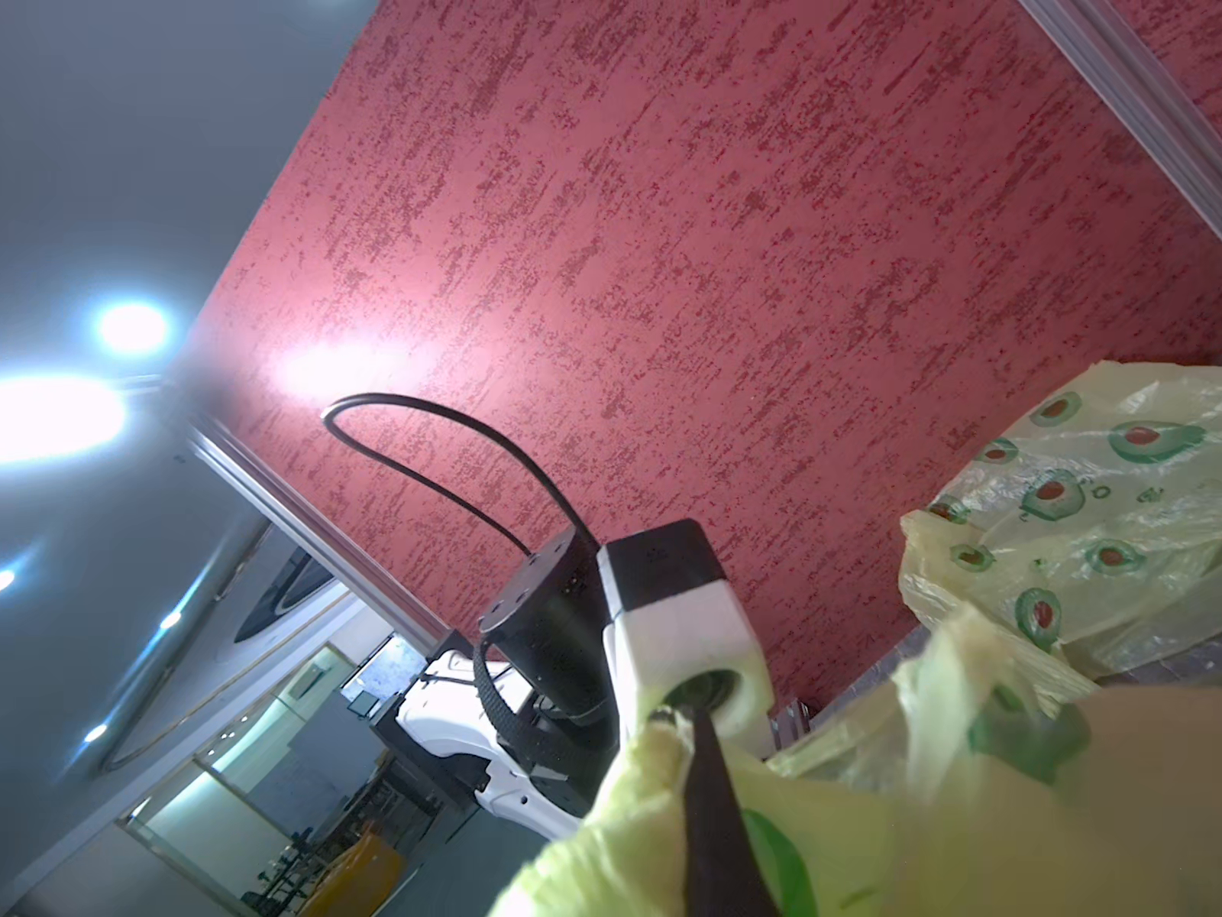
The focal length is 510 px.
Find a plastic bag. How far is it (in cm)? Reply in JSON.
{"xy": [1110, 529], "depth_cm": 46.6}
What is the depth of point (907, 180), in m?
0.578
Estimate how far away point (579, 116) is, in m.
0.590
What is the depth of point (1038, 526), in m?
0.534
